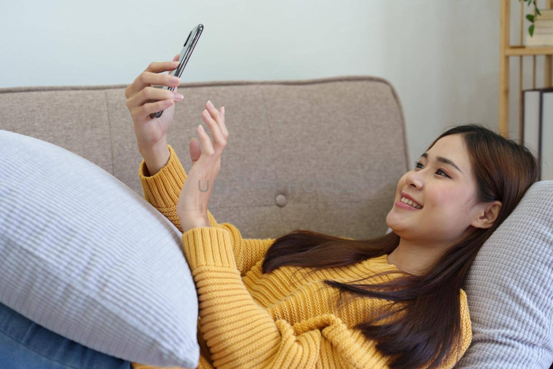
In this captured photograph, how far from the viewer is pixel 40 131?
1140 mm

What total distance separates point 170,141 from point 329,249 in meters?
0.48

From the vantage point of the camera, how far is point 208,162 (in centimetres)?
87

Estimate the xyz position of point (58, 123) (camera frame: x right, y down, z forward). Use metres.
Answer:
(-0.51, -0.14, 1.16)

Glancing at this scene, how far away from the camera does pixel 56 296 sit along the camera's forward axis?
641mm

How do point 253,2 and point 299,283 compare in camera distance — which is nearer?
point 299,283

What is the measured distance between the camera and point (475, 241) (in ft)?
3.43

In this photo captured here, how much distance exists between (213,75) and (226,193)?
0.48 meters

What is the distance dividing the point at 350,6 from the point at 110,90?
877 mm

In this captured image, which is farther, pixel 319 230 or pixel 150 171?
pixel 319 230

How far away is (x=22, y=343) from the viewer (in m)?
0.70

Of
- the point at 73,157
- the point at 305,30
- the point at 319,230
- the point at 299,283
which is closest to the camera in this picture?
the point at 73,157

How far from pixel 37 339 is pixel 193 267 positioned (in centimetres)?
24

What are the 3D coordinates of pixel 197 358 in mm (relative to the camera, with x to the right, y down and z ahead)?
(-105, 233, 663)

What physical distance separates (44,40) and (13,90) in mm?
271

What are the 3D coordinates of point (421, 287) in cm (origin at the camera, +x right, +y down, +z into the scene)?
(28, 20, 94)

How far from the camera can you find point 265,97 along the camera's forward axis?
134 centimetres

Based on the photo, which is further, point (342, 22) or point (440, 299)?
point (342, 22)

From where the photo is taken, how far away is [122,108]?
1.22m

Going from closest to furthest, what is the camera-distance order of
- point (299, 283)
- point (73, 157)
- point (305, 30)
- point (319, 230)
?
point (73, 157) → point (299, 283) → point (319, 230) → point (305, 30)

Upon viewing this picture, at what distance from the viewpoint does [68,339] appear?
2.36 feet

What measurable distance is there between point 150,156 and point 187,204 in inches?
7.6

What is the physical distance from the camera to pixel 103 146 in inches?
46.8
